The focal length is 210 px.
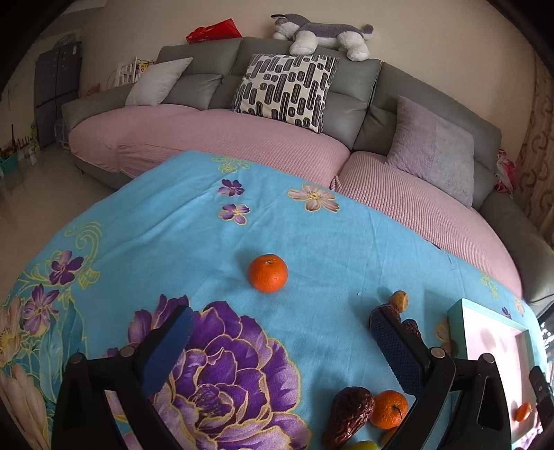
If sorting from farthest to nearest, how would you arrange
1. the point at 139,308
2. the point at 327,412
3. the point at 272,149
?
the point at 272,149, the point at 139,308, the point at 327,412

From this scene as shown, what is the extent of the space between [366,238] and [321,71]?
776 millimetres

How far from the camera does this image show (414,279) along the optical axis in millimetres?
258

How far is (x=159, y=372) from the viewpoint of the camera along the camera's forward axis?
63 millimetres

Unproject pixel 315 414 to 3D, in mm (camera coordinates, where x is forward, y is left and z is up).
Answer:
(125, -28, -133)

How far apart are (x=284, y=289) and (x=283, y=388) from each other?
0.324 ft

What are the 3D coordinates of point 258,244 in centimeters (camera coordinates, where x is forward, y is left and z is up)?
(24.7, 2.6, 0.0)

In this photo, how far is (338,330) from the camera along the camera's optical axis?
0.188 metres

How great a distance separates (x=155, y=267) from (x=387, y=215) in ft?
1.375

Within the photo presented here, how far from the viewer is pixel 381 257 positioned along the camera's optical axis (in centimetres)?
27.5

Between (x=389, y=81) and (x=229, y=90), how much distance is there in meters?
0.806

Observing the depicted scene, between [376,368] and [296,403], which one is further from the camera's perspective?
[376,368]

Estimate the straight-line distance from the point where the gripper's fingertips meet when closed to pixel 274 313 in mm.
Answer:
65

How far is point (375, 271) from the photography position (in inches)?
9.98

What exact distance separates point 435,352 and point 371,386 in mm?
119

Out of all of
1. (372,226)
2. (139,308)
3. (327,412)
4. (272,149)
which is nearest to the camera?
(327,412)

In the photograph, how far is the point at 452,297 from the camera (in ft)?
0.803

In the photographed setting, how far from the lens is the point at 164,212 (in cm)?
24.8

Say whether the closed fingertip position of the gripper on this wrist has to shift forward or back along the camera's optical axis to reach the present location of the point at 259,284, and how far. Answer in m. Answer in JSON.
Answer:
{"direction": "forward", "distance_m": 0.065}

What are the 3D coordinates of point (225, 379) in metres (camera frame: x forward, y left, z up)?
(0.135, 0.042, -0.104)

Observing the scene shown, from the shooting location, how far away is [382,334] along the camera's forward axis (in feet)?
0.309

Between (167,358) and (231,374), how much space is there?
0.086m

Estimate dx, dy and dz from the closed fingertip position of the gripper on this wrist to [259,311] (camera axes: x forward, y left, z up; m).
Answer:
(0.056, 0.019, -0.027)

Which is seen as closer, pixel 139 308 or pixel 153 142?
pixel 139 308

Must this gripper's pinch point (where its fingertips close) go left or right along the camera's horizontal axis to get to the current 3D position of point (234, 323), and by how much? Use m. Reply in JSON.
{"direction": "left", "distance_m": 0.040}

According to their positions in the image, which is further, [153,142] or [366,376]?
[153,142]

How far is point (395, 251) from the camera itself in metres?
0.291
